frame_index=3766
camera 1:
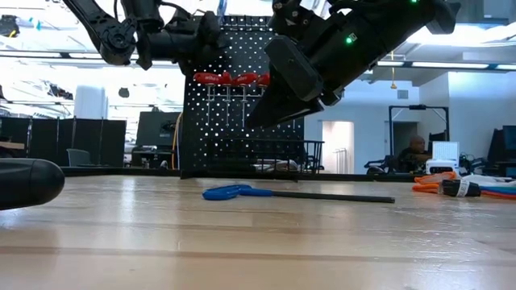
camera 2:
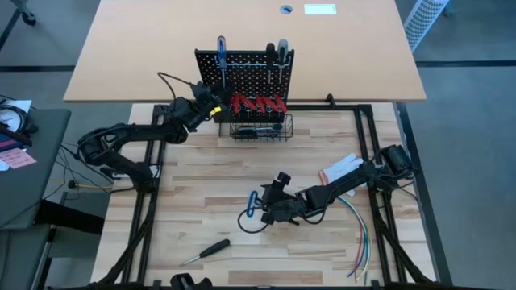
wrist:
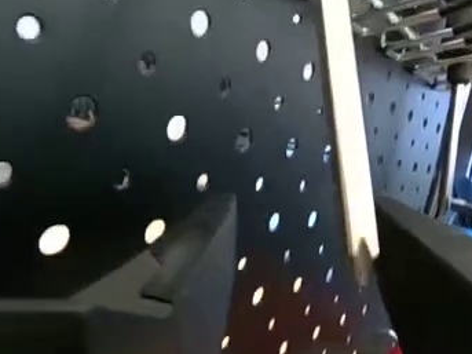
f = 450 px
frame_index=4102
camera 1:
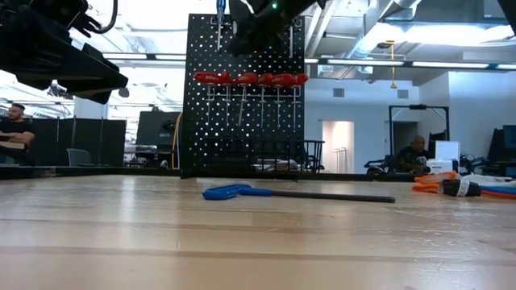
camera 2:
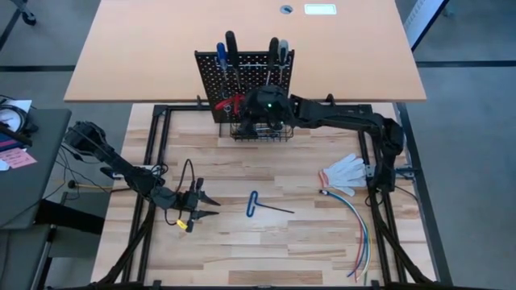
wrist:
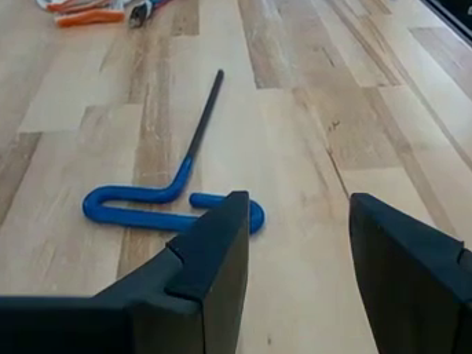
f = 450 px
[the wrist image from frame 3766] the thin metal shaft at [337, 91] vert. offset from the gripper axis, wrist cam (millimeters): 33 up
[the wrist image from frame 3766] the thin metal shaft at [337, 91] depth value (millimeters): 92
